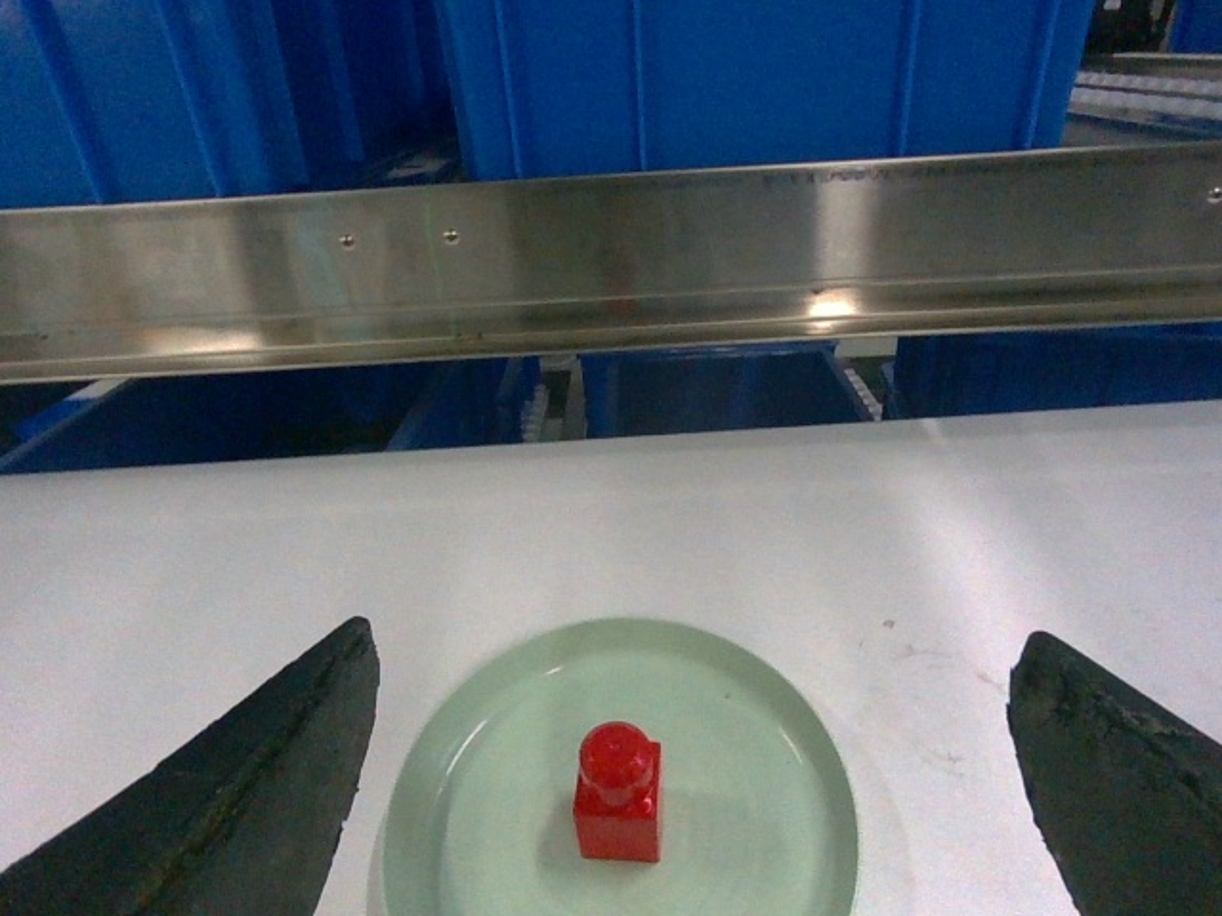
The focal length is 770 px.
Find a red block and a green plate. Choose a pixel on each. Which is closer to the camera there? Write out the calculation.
Red block: at (615, 791), depth ~ 27.1 cm
Green plate: at (764, 764), depth ~ 32.4 cm
Compare the depths: 27.1 < 32.4
Closer: red block
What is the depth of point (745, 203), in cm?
40.3
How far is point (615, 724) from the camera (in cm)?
28.4
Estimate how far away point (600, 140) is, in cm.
39.7
